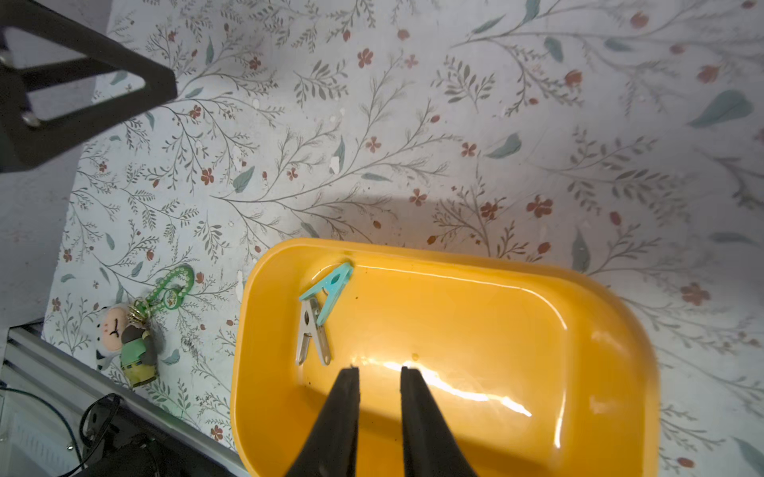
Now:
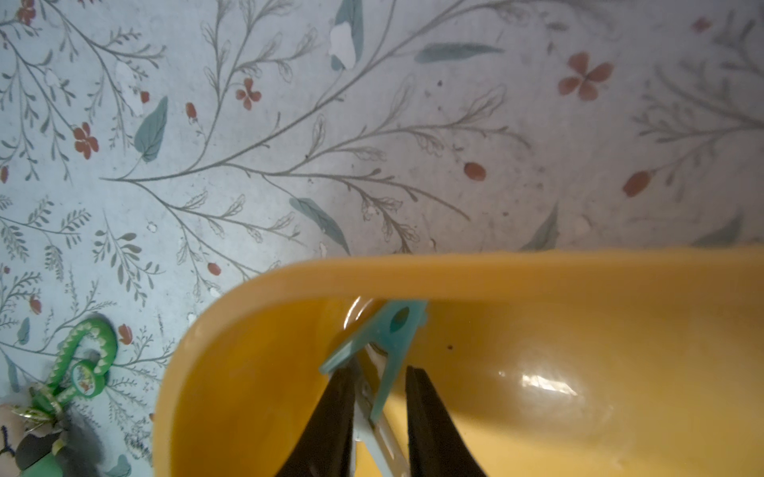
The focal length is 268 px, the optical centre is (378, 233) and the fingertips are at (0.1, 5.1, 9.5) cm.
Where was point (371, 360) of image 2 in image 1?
[321, 297]
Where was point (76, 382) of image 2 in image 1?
[166, 299]
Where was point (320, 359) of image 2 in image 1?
[299, 294]
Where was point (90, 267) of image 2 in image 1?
[190, 239]
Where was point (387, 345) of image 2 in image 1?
[328, 290]
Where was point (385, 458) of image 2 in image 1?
[320, 345]
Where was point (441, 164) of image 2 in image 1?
[365, 219]
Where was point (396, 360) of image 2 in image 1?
[330, 298]
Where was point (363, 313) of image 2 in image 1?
[321, 273]
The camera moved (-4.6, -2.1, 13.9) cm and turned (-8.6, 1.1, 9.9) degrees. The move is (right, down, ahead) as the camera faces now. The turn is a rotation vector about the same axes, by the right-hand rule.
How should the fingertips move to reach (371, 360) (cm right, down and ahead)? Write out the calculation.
Same point in image 1: (321, 297)
Lens distortion: small
Without the rotation = (321, 297) rotated by (8.6, -1.1, -9.9) degrees = (325, 265)
Shift in y = 265 - 360 = -95 px
Pixels from centre = 265 - 233 = 32 px
Depth = (focal length * move down - pixels from centre * move ahead) / shift = (268 * (-2.1) - 32 * 13.9) / (-95) = (-562.8 - 444.8) / (-95) = -1007.6 / (-95) = 10.6 cm
Right of the camera: about -0.3 cm
Down from the camera: about 4.7 cm
From the fingertips = (right, down, depth) - fingertips = (-0.3, 4.7, 10.6) - (0.1, 5.1, 9.5) = (-0.4, -0.4, 1.1) cm
Between the fingers? maybe
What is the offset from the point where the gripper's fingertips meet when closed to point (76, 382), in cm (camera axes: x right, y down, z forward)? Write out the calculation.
Same point in image 1: (166, 299)
Lens distortion: small
Without the rotation = (166, 299) rotated by (8.6, -1.1, -9.9) degrees = (176, 293)
Shift in x = 176 - 76 = 100 px
Pixels from centre = 176 - 378 = -202 px
Depth = (focal length * move right - pixels from centre * move ahead) / shift = (268 * (-4.6) - (-202) * 13.9) / 100 = (-1232.8 - (-2807.8)) / 100 = 1575 / 100 = 15.8 cm
Right of the camera: about -17.9 cm
Down from the camera: about 8.2 cm
From the fingertips = (right, down, depth) - fingertips = (-17.9, 8.2, 15.8) - (0.1, 5.1, 9.5) = (-18.0, 3.1, 6.3) cm
Between the fingers? no
